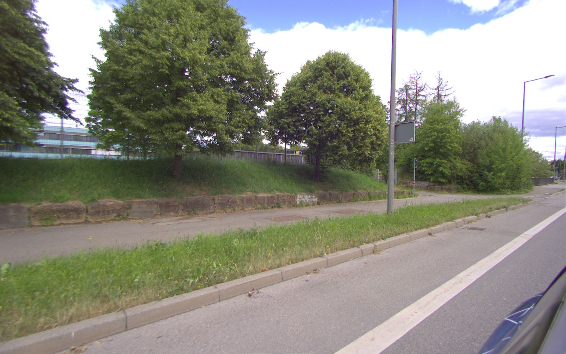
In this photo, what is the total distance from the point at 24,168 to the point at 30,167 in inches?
7.1

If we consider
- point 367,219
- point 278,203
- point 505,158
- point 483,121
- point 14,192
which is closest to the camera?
point 367,219

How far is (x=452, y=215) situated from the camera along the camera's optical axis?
29.4 ft

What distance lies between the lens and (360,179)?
21.4m

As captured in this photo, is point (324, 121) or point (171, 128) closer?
point (171, 128)

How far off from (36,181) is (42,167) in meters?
1.02

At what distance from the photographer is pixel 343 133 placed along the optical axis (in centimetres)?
1548

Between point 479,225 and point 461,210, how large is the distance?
1350 mm

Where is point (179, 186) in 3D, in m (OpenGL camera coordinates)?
(-4.26, -0.53, -12.46)

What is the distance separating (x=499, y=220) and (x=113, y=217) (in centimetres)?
1284

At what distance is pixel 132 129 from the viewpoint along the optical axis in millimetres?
10125

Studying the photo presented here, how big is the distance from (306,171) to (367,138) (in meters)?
5.48

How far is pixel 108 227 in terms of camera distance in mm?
8724

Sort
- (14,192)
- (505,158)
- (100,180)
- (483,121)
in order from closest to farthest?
(14,192) → (100,180) → (505,158) → (483,121)

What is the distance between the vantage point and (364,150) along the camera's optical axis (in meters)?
16.0

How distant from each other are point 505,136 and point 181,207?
32.7 meters

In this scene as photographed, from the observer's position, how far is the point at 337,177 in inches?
793

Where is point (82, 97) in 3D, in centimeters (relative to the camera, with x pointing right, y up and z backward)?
(-846, 314, -1258)

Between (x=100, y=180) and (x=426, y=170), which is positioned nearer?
(x=100, y=180)

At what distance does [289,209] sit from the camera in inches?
539

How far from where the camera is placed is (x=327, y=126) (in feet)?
51.0

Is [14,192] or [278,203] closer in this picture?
[14,192]

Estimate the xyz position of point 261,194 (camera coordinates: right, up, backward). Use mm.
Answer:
(-874, -969, -14173)
